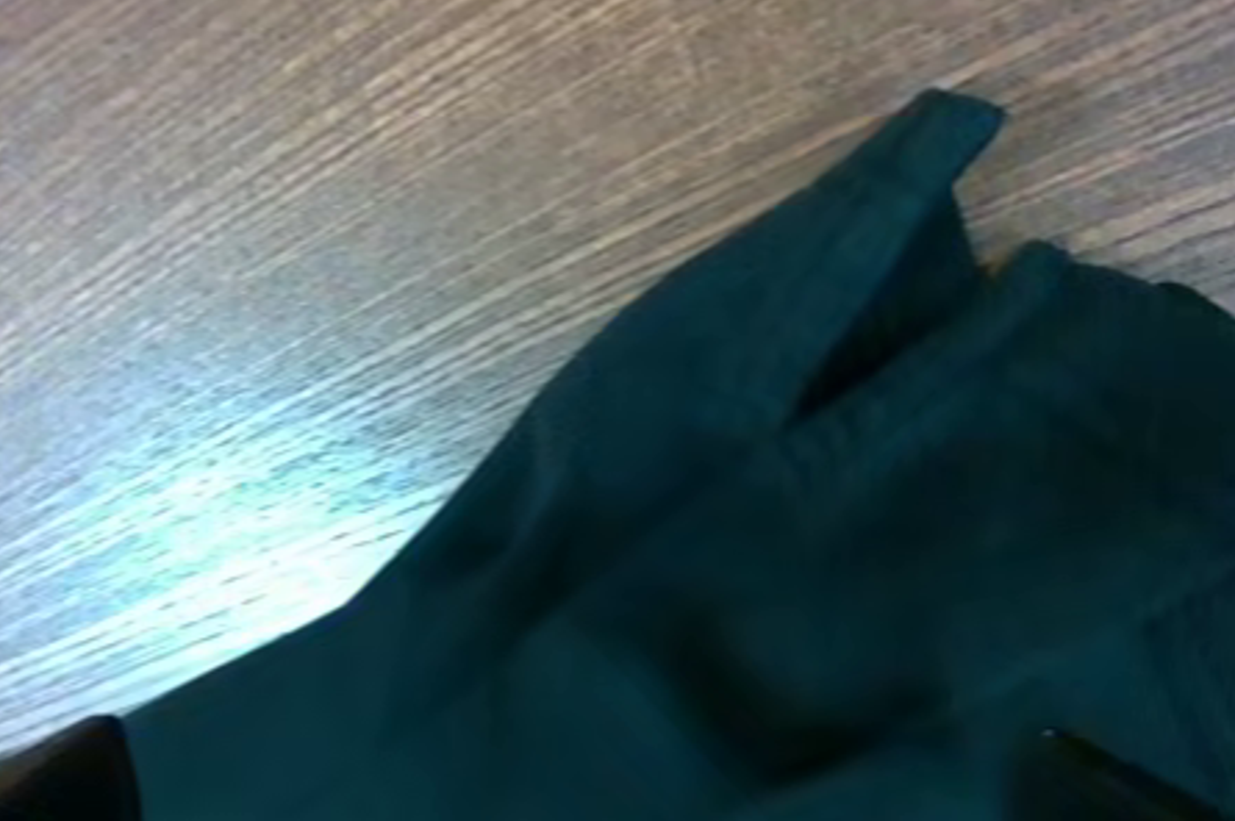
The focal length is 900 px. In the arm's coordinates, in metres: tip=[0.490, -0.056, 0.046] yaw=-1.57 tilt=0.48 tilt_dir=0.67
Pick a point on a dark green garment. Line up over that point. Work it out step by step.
Dark green garment: at (858, 533)
Where the gripper would land: (690, 631)
Error right in the picture ≈ 0.026 m
Error up in the picture ≈ 0.018 m
Picture right, in the arm's axes = (cos(yaw), sin(yaw)) = (cos(-1.57), sin(-1.57)) = (0.001, -1.000)
Picture up, in the arm's axes = (-sin(yaw), cos(yaw)) = (1.000, 0.001)
Move = error right * picture right + error up * picture up = 0.026 * (0.001, -1.000) + 0.018 * (1.000, 0.001) = (0.018, -0.026) m
Goal = tip + move = (0.490, -0.056) + (0.018, -0.026) = (0.508, -0.082) m
Distance to move = sqrt(0.018^2 + (-0.026)^2) = 0.032 m
Already lined up (within 0.02 m)? 0.032 >= 0.02, so no
